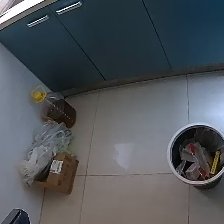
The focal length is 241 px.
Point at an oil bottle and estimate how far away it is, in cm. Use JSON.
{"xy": [57, 108], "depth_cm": 134.6}
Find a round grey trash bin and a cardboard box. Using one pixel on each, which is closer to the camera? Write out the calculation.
Round grey trash bin: pixel (199, 153), depth ≈ 95.1 cm
Cardboard box: pixel (59, 172), depth ≈ 120.2 cm
Comparison: 95.1 < 120.2
Answer: round grey trash bin
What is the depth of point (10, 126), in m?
1.172
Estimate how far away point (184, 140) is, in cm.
95.1
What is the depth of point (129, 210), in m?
1.125
